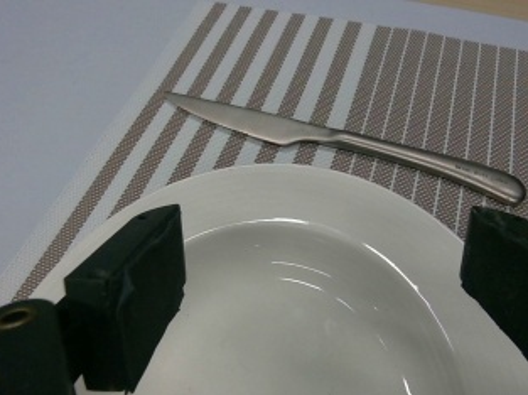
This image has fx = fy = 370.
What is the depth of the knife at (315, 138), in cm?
22.8
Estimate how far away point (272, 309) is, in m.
0.175
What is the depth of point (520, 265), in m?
0.072
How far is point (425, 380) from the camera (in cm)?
14.3
